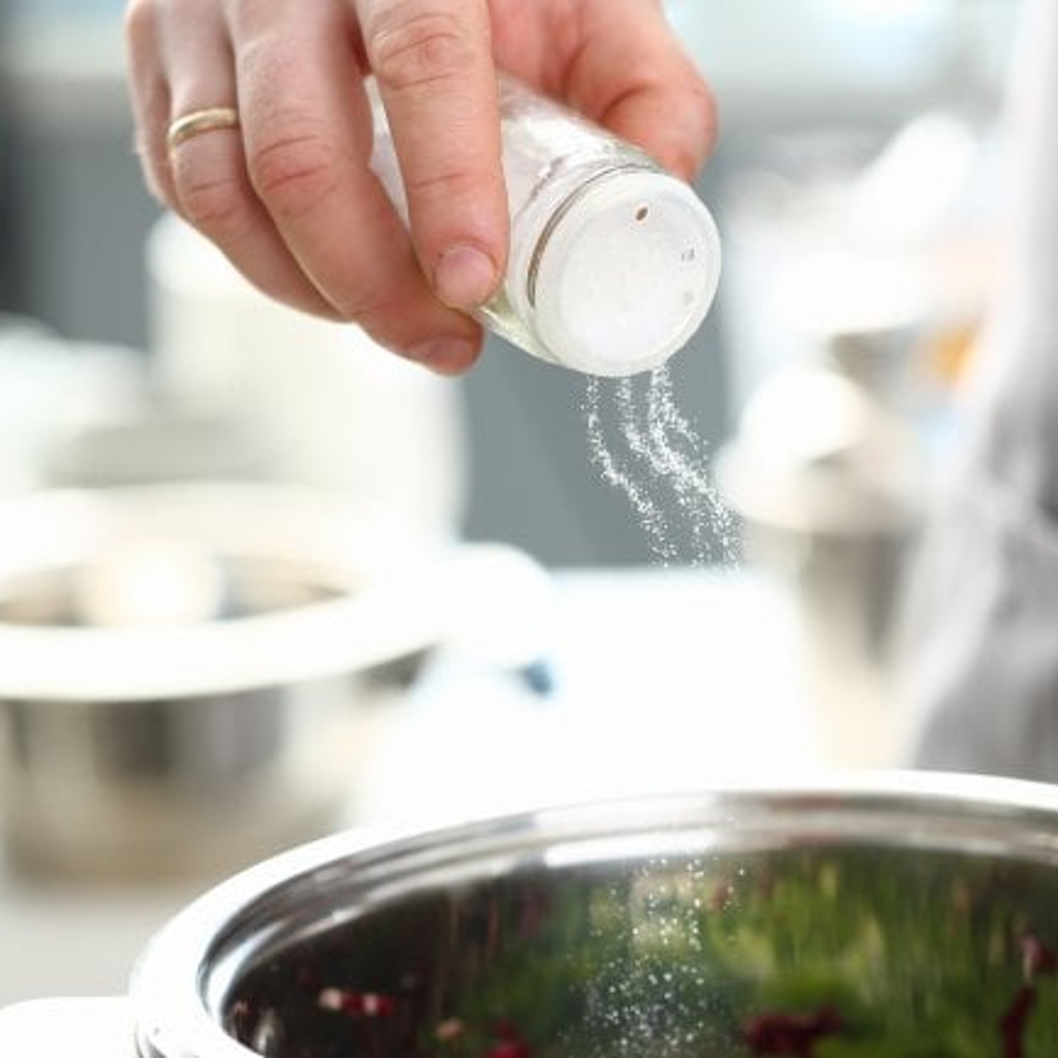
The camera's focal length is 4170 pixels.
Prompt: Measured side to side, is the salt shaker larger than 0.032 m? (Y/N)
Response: Y

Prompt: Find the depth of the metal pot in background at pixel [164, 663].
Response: 1.51 m

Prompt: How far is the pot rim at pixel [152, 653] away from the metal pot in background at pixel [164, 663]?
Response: 0.01 m

